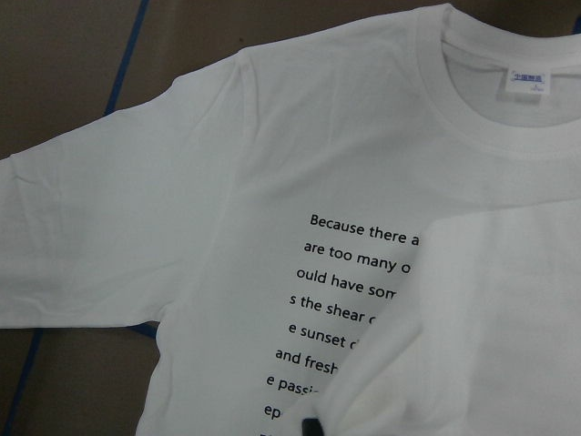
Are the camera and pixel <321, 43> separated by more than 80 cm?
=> no
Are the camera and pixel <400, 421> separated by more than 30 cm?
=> no
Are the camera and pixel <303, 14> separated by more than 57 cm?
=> no
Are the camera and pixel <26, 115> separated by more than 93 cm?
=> no
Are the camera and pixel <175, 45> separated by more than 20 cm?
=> yes
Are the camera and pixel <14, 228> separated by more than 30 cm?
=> yes
